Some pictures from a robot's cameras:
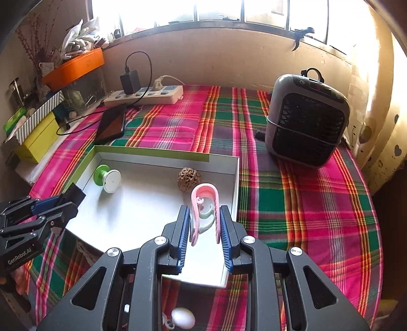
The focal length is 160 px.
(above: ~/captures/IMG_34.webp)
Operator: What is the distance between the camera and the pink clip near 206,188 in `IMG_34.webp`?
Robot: 12.7 centimetres
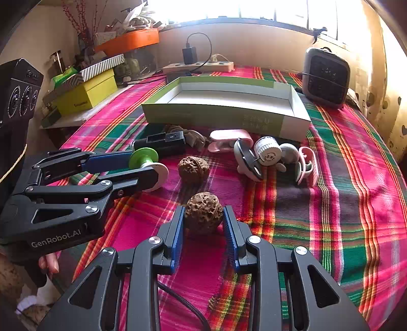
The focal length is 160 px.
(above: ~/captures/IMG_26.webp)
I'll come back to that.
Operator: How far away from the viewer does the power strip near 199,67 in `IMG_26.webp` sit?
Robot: 44.8 centimetres
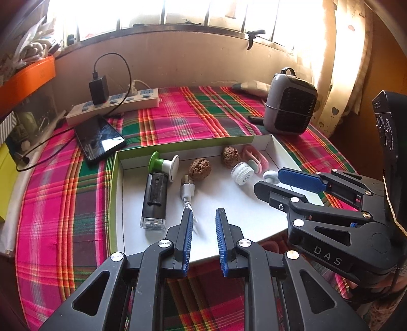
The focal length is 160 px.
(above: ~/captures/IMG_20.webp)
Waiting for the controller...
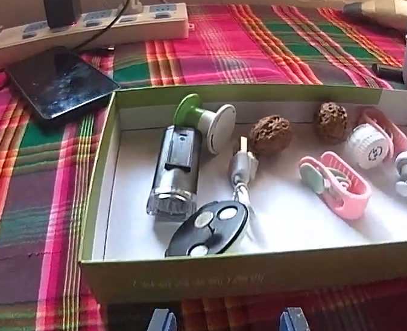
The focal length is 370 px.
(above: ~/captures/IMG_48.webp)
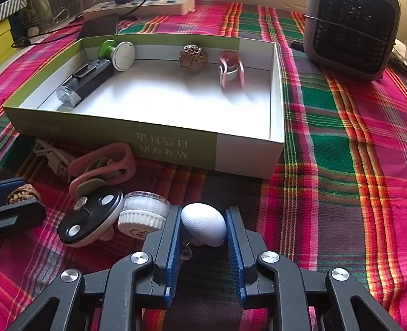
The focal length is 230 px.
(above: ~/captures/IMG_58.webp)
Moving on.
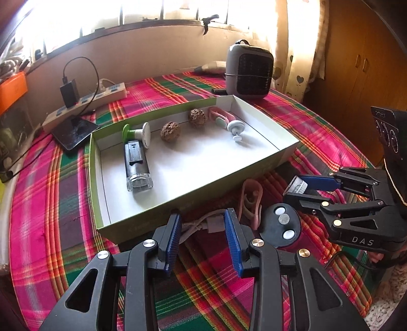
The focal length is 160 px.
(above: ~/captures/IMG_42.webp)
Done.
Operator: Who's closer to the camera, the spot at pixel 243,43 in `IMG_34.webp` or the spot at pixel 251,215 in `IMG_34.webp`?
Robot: the spot at pixel 251,215 in `IMG_34.webp`
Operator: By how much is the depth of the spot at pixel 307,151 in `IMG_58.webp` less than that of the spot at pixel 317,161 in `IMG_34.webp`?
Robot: 2.7 centimetres
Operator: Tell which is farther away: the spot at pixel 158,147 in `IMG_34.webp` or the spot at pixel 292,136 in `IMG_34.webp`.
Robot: the spot at pixel 158,147 in `IMG_34.webp`
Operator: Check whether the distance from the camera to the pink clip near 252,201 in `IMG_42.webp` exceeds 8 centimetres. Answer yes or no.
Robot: yes
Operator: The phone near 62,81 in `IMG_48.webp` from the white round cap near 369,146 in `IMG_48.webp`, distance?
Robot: 27.1 centimetres
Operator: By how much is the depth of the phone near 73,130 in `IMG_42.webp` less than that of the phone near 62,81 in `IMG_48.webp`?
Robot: 11.1 centimetres
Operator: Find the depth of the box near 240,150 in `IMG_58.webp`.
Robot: 13.3 centimetres
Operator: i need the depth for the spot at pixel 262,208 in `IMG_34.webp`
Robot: 18.3 centimetres
